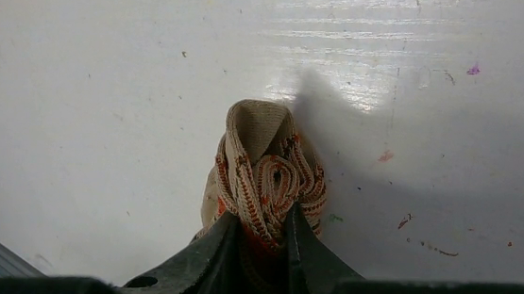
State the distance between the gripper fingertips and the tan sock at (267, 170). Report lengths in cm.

2.6 centimeters

